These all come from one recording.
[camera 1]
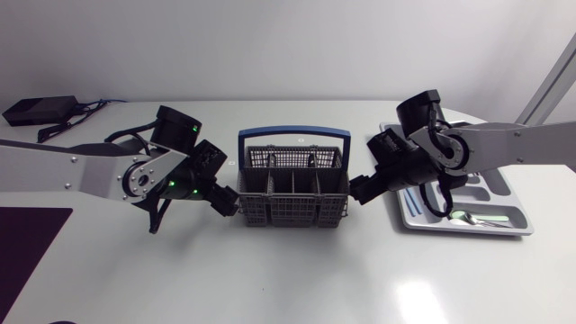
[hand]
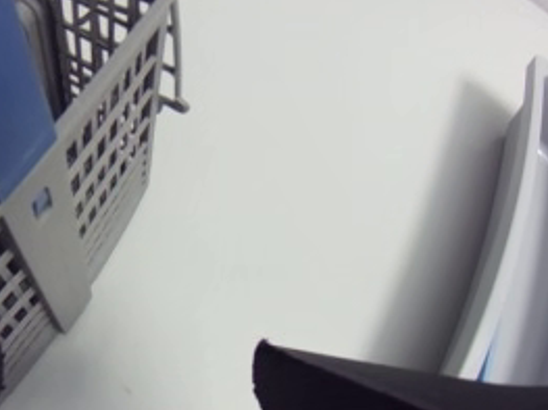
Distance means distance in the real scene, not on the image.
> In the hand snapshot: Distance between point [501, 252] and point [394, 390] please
about 6.1 inches
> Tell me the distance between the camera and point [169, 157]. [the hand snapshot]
about 9.0 inches
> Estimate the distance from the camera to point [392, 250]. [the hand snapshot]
about 9.4 inches
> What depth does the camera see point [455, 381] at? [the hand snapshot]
about 2.9 inches
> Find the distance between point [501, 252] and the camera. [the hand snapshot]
about 7.8 inches
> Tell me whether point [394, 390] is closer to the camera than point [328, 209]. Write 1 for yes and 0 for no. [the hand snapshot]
1
